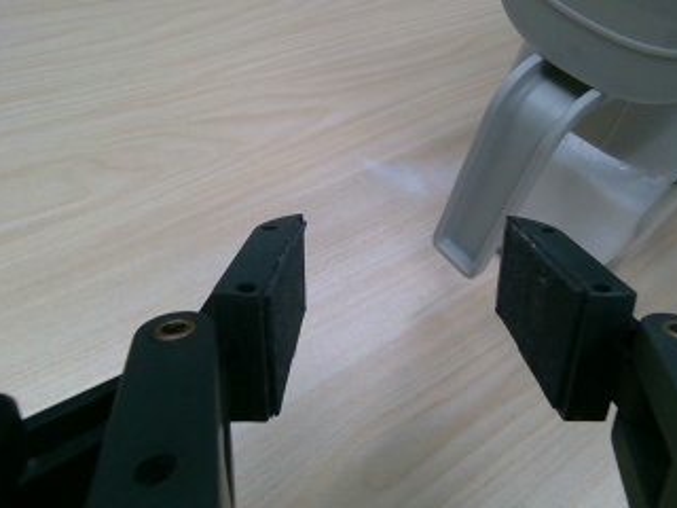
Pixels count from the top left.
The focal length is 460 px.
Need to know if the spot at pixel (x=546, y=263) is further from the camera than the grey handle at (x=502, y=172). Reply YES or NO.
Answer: NO.
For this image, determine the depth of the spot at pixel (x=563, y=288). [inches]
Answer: It's roughly 3.2 in from the lens.
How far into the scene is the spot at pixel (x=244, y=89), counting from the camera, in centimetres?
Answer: Somewhere near 26.0 cm.
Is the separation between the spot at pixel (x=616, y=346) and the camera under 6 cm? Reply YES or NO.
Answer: NO.
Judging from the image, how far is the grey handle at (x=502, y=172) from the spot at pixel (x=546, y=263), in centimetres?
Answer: About 5.5 cm.
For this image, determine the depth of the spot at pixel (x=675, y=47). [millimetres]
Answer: 93 mm.
